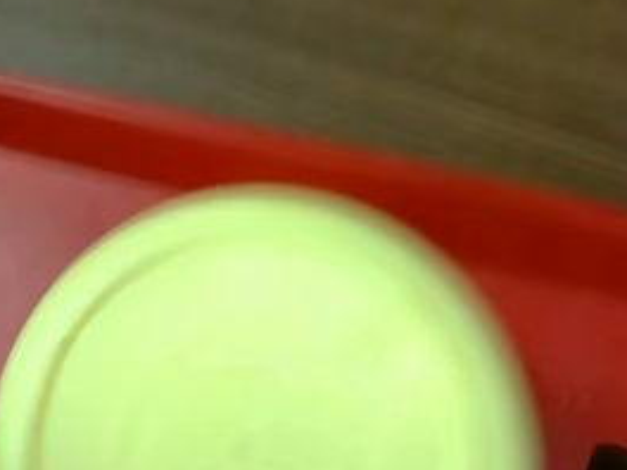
**Estimate how far from the lens the surface at (347, 129) is. Give it in cm. Reply in plain English.**
It's 18.1 centimeters away.

**How far off is the surface at (124, 112) from whoever took this picture (cm)? Reply in plain English.**
16.5 centimeters or so.

**Q: distance between the surface at (340, 34) and the surface at (119, 15) (cm)? Reply in plain English.**
That's roughly 5.7 centimeters.

